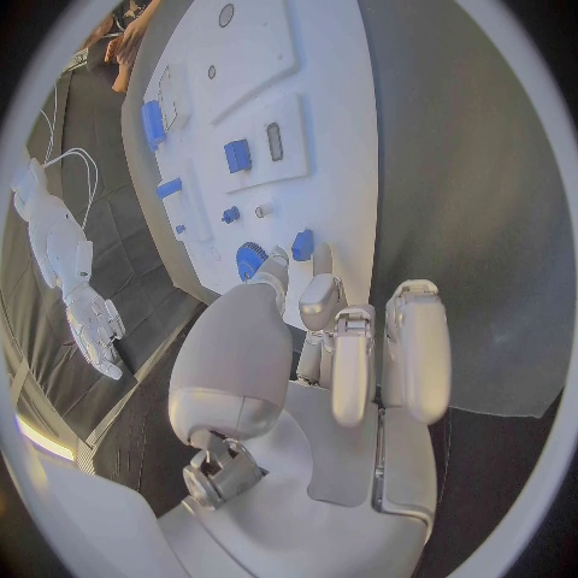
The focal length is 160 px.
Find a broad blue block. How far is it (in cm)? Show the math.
Location: (237, 153)
Edges: (234, 141), (241, 170)
Size in the image = √((241 − 234)² + (170 − 141)²) = 30 px
Physical size ≈ 2.2 cm
Depth = focal length × physical size ÷ size in the image = 160 × 2.2 ÷ 30 = 11.7 cm
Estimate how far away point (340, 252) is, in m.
0.138
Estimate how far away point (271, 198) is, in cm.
14.5
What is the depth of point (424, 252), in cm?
10.0
